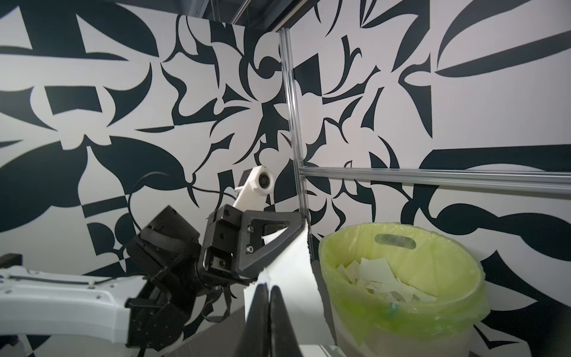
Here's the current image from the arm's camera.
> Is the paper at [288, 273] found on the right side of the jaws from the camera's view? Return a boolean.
true
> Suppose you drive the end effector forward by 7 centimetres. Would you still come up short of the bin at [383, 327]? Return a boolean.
true
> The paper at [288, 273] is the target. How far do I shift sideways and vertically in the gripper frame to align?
Move 1.1 centimetres right and 5.5 centimetres down.
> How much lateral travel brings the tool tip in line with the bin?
Just about 15.9 centimetres right.
